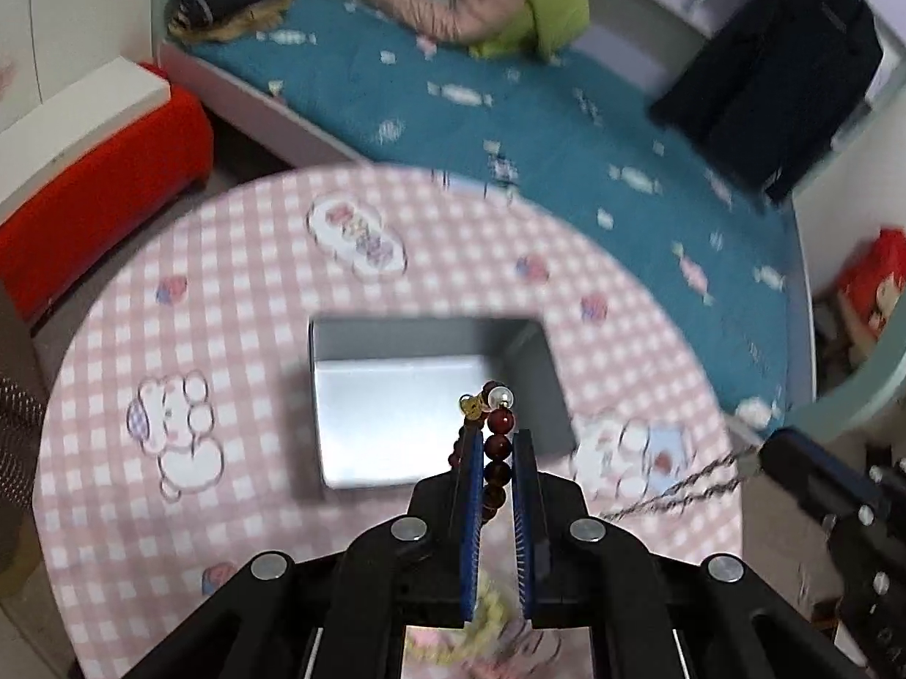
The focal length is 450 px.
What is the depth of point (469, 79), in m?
1.069
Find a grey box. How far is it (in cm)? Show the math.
Pixel: (391, 381)
Endpoints: (315, 406), (558, 383)
Span in pixels = √((558 - 315)² + (406 - 383)²) = 244 px
Real span ≈ 15.5 cm
Depth = focal length × real span / span in pixels = 450 × 15.5 / 244 = 28.6 cm
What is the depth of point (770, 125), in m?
1.141
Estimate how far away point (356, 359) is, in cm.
28.7
